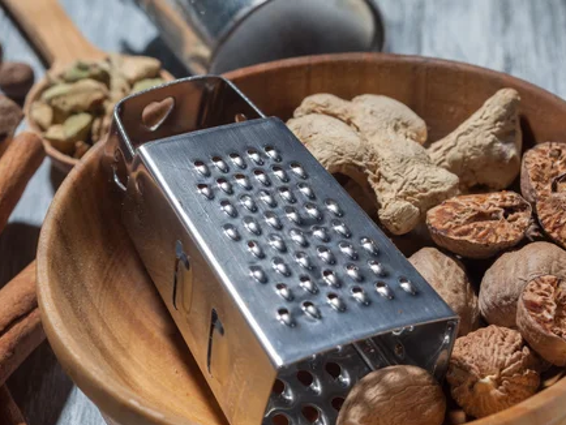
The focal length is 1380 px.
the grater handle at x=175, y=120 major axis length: 4 cm.
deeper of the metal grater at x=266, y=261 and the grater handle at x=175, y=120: The grater handle.
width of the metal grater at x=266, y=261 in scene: 5 cm.
